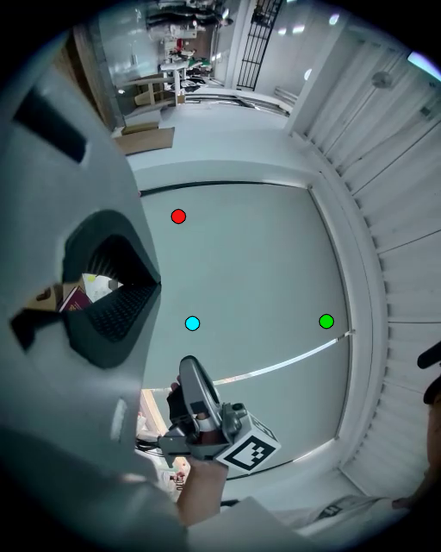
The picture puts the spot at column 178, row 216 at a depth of 105 cm.
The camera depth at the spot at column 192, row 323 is 89 cm.
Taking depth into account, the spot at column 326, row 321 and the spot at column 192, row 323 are 116 cm apart.
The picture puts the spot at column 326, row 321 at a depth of 97 cm.
